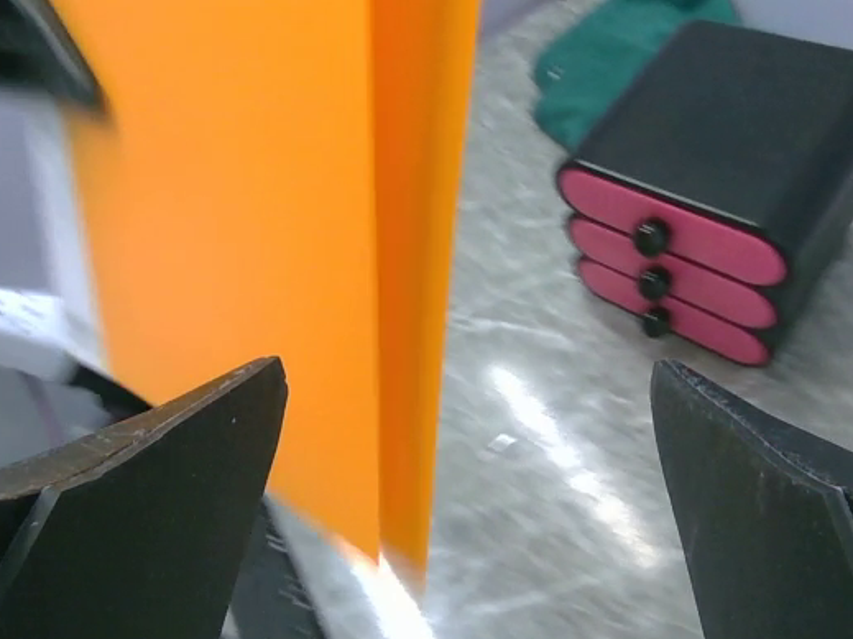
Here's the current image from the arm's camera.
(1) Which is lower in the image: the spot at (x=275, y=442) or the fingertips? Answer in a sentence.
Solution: The spot at (x=275, y=442) is lower in the image.
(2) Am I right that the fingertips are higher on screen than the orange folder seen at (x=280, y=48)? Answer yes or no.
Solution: No.
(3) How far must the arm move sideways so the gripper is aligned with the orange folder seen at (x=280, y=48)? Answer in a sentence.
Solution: The lateral shift required before the jaws line up with the orange folder seen at (x=280, y=48) is 5.7 cm left.
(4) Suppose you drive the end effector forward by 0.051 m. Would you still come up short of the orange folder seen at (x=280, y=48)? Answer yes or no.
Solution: yes
